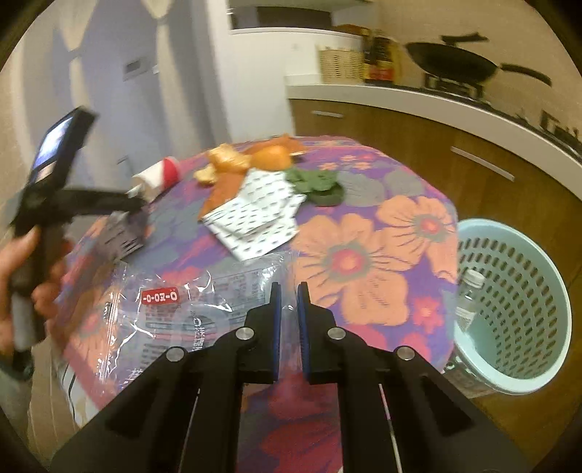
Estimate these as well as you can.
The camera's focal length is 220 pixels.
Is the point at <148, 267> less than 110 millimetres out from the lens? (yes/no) no
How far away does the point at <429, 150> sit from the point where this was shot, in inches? 15.4 inches
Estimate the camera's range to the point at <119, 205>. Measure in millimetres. 169 millimetres
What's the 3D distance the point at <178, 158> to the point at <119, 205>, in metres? 0.931 metres
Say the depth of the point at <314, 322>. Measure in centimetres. 8.8 centimetres
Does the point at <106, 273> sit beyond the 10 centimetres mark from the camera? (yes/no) yes
